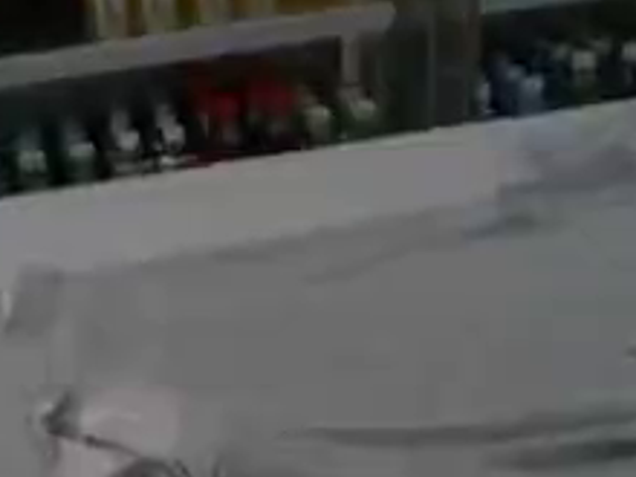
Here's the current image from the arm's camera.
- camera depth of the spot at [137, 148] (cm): 139.9
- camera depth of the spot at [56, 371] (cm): 41.0
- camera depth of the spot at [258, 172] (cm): 64.0
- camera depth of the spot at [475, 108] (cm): 143.7
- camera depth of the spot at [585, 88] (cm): 154.3
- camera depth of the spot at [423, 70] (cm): 141.5
